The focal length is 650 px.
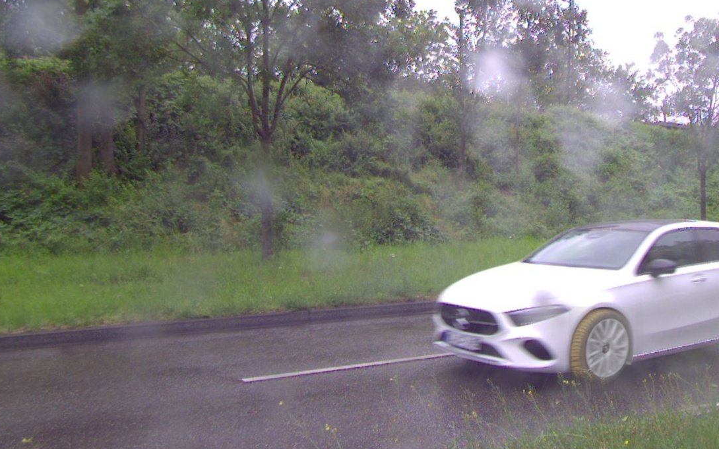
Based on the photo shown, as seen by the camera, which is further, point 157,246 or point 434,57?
point 434,57

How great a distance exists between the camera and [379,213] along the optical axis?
17900 millimetres

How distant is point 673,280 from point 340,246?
9.82 metres

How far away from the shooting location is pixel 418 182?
22122 mm

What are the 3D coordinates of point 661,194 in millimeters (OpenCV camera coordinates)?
(12546, -1206, 26149)

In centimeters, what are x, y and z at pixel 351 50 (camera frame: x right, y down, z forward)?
(-13, -297, 1142)

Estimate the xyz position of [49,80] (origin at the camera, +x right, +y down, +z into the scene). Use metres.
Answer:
(-9.41, -4.25, 20.33)

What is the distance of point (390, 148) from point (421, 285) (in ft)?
39.9

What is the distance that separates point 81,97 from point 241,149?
4.63 m

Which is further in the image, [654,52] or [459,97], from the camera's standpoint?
[459,97]

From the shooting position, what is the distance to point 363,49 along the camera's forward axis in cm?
1192

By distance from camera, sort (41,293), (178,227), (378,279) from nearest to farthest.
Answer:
(41,293) → (378,279) → (178,227)

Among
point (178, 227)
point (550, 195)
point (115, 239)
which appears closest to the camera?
point (115, 239)

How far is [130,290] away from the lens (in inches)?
403

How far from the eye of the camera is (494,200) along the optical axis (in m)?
20.8

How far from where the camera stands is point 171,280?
1160 cm

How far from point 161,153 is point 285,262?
25.5ft

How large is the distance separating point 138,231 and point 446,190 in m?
10.3

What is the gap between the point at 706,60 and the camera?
18415 mm

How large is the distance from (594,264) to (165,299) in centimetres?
593

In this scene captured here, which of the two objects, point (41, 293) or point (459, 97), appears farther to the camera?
point (459, 97)

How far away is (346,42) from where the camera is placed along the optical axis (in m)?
11.8

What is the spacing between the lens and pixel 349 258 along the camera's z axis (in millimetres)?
14443
